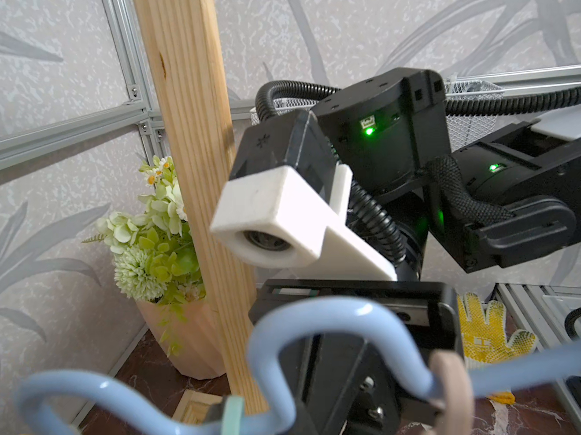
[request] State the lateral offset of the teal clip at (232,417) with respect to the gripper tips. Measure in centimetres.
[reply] The lateral shift required before the jaws line up with the teal clip at (232,417) is 0.6 centimeters to the left.
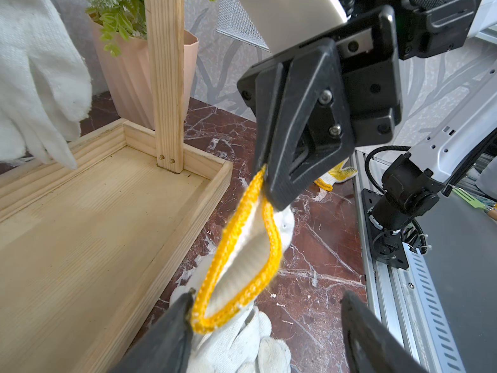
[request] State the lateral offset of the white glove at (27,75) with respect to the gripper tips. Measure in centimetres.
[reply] The lateral shift required before the jaws line up with the white glove at (27,75) is 18.9 centimeters to the left.
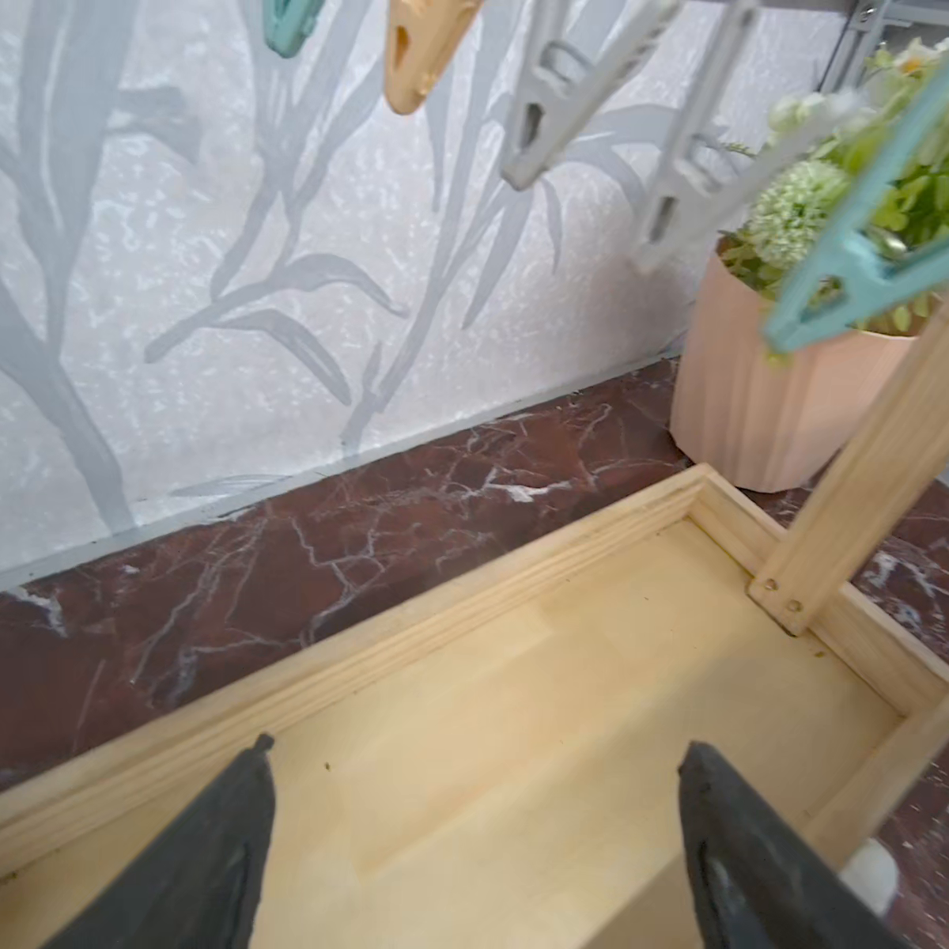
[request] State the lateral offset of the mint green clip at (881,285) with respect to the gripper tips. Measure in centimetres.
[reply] The lateral shift required before the jaws line up with the mint green clip at (881,285) is 9.3 centimeters to the right.
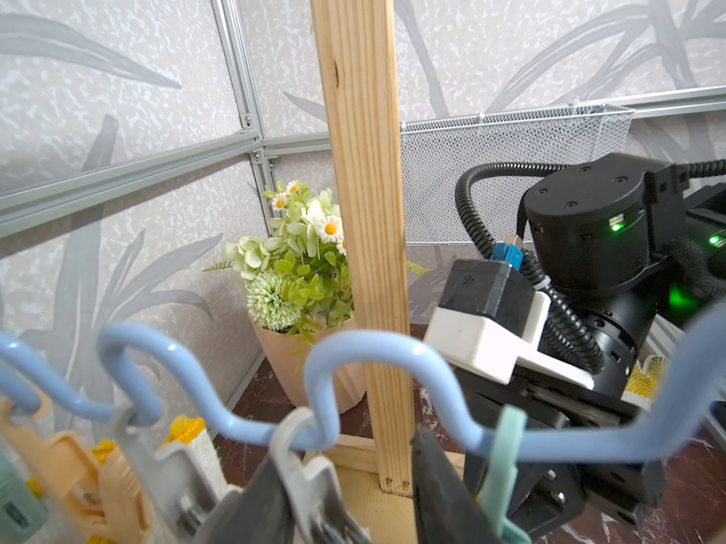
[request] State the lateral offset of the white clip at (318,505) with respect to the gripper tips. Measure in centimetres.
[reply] The lateral shift required before the jaws line up with the white clip at (318,505) is 1.0 centimeters to the left.
